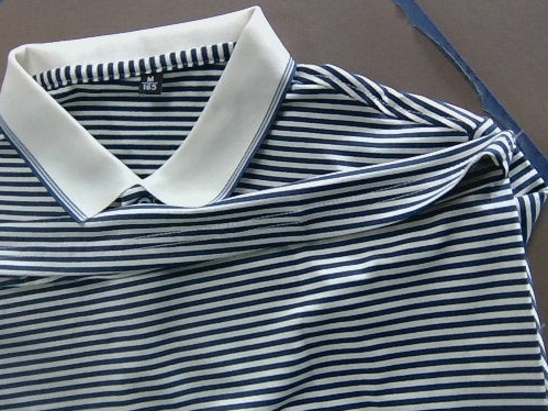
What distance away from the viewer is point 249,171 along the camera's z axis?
0.976 ft

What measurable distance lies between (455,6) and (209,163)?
6.86 inches

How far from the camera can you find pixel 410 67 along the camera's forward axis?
30.3cm

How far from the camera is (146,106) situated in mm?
311

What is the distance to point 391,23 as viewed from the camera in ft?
1.008

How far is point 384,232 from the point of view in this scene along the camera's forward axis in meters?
0.280

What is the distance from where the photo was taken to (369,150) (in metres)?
0.288

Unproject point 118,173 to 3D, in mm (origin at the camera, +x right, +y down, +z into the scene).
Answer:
(-93, -19, 304)

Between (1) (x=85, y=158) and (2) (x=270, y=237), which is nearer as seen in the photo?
(2) (x=270, y=237)

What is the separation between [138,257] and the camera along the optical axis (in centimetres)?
29.5

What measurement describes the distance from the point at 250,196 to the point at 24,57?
0.170 meters

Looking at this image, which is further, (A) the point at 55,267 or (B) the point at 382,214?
(A) the point at 55,267

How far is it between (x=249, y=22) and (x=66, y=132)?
12.8 cm

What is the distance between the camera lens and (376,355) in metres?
0.281

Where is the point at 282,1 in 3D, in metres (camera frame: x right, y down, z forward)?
(0.005, -0.127, 0.317)

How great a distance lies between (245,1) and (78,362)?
24.2 centimetres

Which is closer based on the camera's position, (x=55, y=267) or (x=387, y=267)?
(x=387, y=267)

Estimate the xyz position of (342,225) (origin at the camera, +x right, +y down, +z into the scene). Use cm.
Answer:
(3.8, 1.1, 28.1)

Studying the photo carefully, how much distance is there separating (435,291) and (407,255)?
0.025 meters

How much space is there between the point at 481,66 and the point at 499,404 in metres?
0.189

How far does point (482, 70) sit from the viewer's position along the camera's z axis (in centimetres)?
29.7
